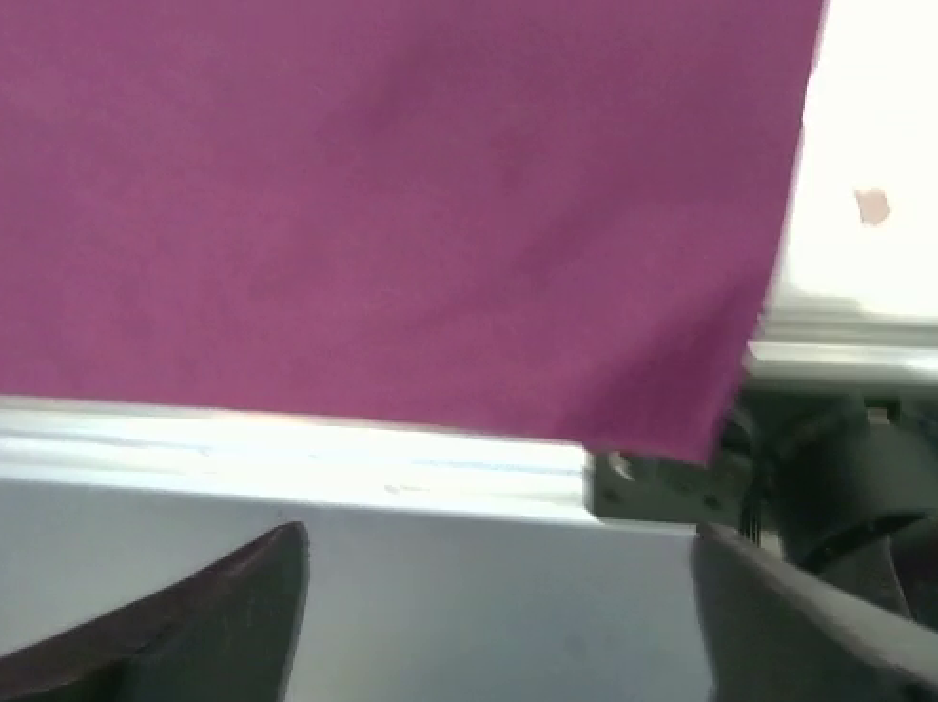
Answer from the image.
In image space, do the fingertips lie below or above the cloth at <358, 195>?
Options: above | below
below
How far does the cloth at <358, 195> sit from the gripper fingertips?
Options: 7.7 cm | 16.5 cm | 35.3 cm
16.5 cm
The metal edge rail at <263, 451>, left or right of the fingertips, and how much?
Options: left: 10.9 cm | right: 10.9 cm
left: 10.9 cm
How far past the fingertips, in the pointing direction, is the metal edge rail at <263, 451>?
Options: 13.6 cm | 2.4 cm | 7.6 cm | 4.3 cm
13.6 cm
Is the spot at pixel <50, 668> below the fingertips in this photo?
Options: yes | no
yes
